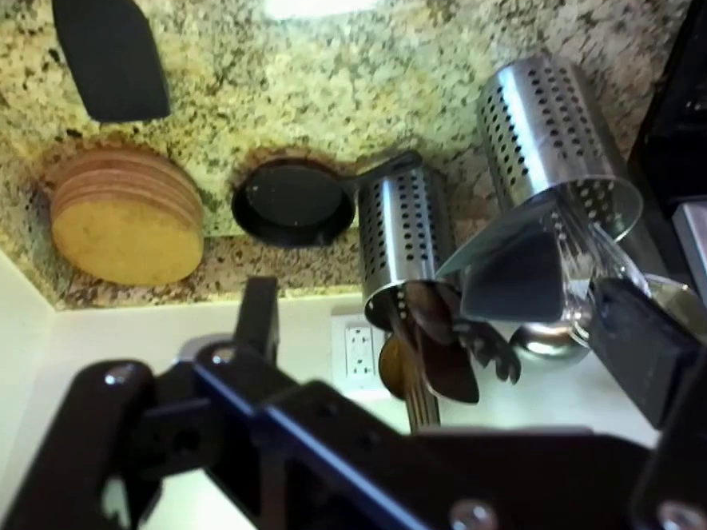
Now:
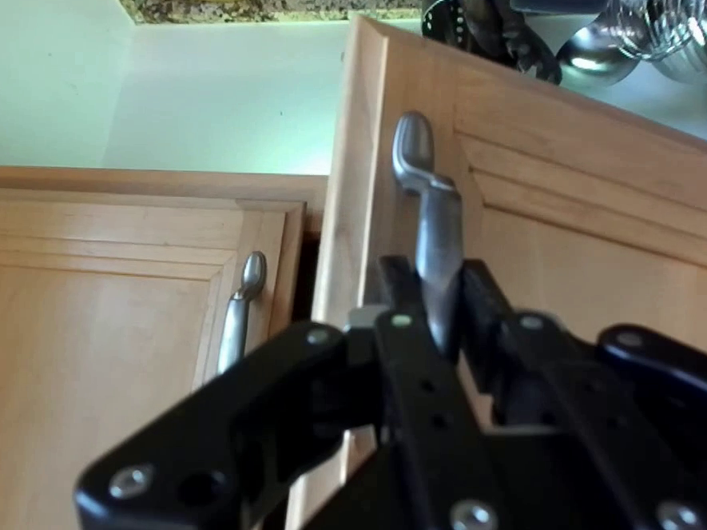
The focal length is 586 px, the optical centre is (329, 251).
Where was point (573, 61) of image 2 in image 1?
[529, 346]
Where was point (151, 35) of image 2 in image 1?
[73, 321]
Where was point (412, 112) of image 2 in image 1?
out of view
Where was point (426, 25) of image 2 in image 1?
[369, 309]
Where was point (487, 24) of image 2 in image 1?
[434, 314]
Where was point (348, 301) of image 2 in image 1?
out of view
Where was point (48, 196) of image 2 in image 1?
out of view
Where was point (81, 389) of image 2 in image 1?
out of view
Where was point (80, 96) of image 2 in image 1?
out of view
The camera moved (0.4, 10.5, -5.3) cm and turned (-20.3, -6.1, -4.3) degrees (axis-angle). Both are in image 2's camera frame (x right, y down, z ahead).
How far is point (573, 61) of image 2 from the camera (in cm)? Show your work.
Same point in image 1: (529, 346)
Lens distortion: small
Without the rotation = (529, 346) rotated by (20.3, 6.1, 4.3) degrees = (602, 154)
Disparity in y = 154 - 61 = 93 px
Pixels from centre = 154 - 251 = -97 px
Depth = (focal length · move down - pixels from centre · move ahead) / disparity = (586 · 10.5 - (-97) · (-5.3)) / 93 = (6153 - 514.1) / 93 = 5638.9 / 93 = 60.6 cm
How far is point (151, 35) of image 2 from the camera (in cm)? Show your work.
Same point in image 1: (73, 321)
Lens distortion: small
Without the rotation = (73, 321) rotated by (20.3, 6.1, 4.3) degrees = (143, 95)
Disparity in y = 95 - 35 = 60 px
Pixels from centre = 95 - 251 = -156 px
Depth = (focal length · move down - pixels from centre · move ahead) / disparity = (586 · 10.5 - (-156) · (-5.3)) / 60 = (6153 - 826.8) / 60 = 5326.2 / 60 = 88.8 cm
